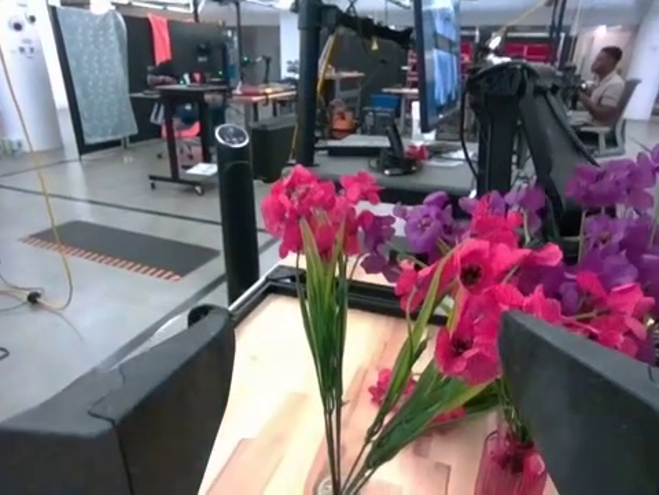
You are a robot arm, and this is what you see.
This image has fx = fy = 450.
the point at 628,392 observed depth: 6.7cm
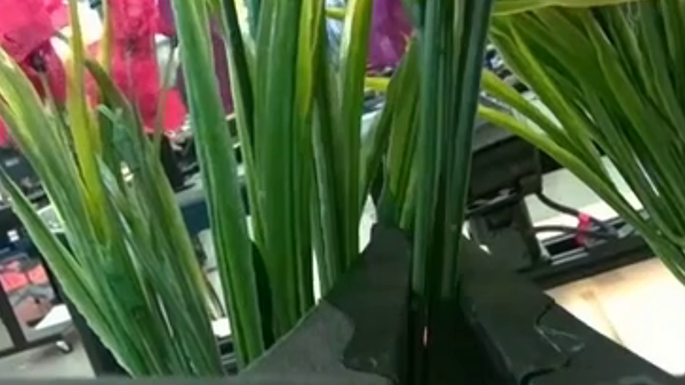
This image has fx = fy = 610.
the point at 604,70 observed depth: 15.7cm
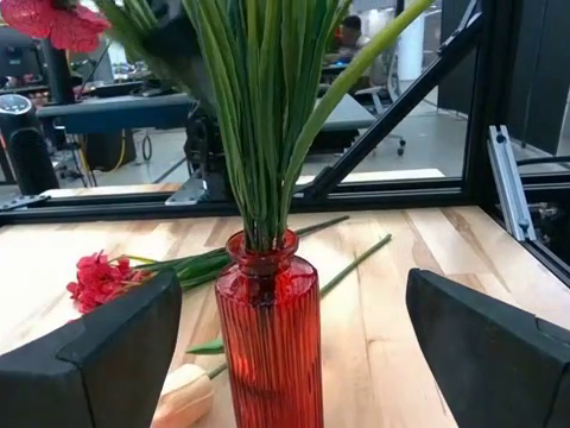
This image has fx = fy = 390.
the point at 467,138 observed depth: 51.9cm
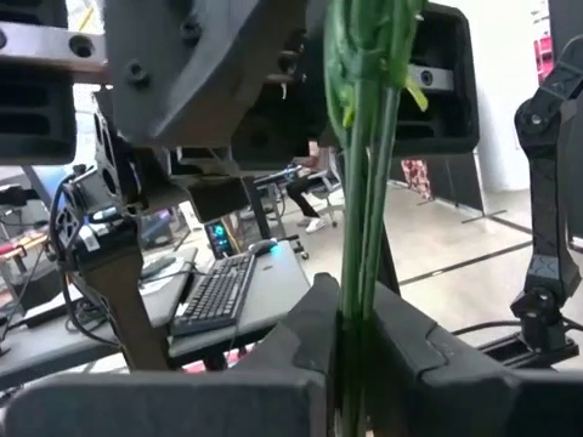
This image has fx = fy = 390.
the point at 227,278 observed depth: 114.3cm
